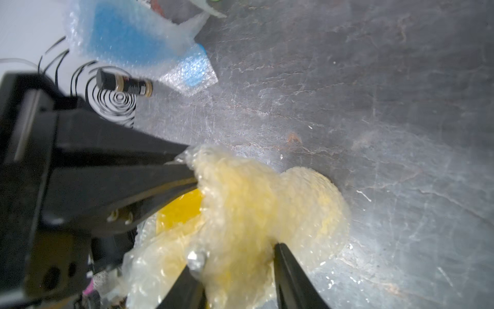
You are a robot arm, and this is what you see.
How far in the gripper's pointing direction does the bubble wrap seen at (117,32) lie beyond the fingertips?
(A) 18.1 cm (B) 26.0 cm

A

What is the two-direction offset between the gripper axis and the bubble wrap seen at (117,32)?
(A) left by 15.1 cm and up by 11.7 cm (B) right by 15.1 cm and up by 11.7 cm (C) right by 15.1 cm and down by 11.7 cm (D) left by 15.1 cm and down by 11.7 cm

A

